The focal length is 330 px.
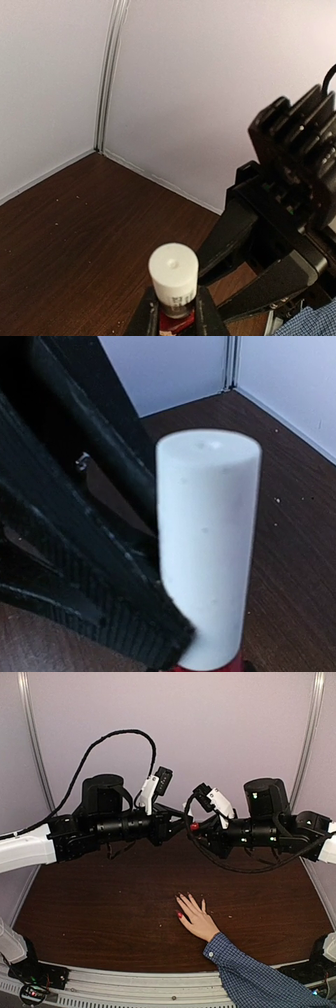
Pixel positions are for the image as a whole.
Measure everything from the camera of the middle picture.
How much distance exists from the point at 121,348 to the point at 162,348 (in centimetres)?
10.5

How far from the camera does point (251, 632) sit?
40.2 cm

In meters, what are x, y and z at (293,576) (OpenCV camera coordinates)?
(0.184, 0.107, 0.454)

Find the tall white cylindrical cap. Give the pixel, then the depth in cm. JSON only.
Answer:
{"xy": [207, 547], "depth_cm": 4.8}

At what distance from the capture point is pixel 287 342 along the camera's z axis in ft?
2.066

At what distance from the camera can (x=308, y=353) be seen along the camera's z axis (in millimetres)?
592

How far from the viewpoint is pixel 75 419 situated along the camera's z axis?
0.072 meters

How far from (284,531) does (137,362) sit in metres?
0.485

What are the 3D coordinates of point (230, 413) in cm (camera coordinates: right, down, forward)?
(14.5, -21.3, 74.3)

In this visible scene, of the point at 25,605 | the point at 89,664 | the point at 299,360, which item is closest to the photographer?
the point at 25,605

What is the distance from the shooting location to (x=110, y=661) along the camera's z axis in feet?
1.269

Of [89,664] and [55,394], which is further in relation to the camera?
[89,664]

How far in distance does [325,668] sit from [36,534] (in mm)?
430

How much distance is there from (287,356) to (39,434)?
27.97 inches

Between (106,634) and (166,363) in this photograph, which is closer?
(106,634)

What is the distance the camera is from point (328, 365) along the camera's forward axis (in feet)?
1.840

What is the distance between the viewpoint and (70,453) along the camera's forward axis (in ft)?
0.312

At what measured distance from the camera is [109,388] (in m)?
0.074
